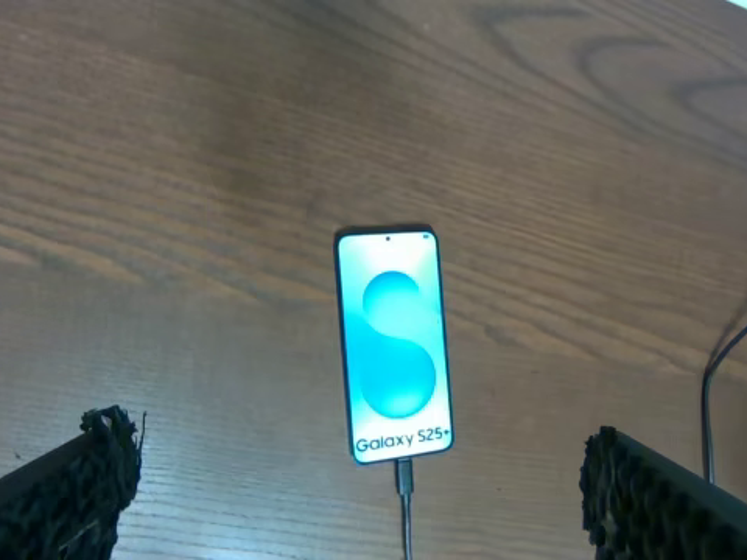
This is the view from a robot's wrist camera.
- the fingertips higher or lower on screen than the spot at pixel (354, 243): Lower.
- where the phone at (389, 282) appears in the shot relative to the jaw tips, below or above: Above.
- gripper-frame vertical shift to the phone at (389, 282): Down by 0.085 m.
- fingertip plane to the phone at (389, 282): 0.248 m.
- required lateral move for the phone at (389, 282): Right.
